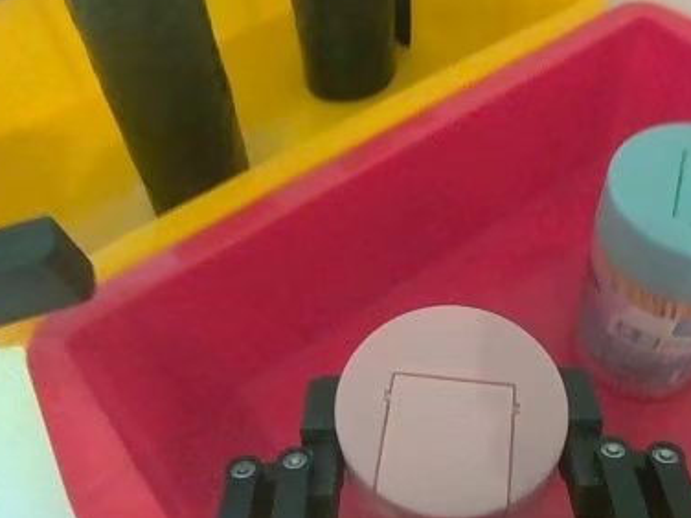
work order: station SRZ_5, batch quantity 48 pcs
Query: From the camera's point of view, which is nearer: the point at (484,140) or the pink-lidded jar at (453,408)?
Result: the pink-lidded jar at (453,408)
Query: Where along the depth axis is the point at (219,454), counting from the camera? No need to be exact. Spell it out.
Result: twenty-four centimetres
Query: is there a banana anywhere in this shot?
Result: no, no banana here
Query: what is distance of the point at (214,405) to the camera
No need to be exact. Spell it out.
Result: twenty-four centimetres
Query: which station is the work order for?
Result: the work order is for station SRZ_5.
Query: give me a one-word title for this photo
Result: gripping
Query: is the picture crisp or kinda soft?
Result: it's kinda soft and a bit grainy, without much fine detail.
